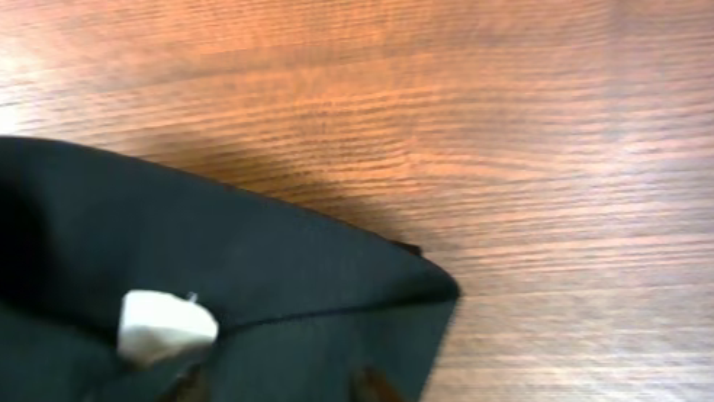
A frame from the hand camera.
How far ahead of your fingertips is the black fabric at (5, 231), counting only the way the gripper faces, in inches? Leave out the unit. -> 3.3
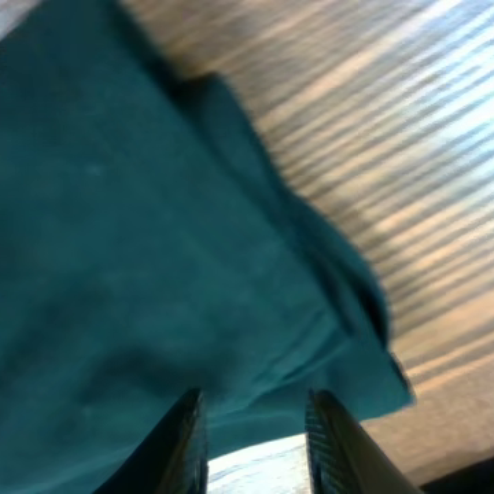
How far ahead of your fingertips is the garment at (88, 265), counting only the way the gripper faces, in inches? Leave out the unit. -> 2.0
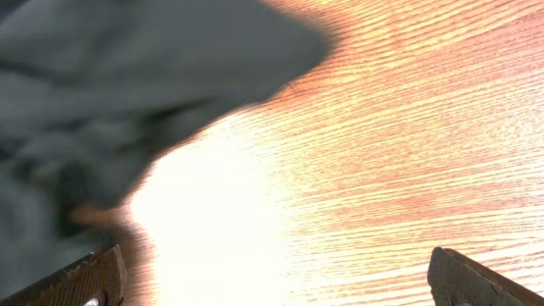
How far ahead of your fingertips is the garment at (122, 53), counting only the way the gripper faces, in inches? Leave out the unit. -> 7.5
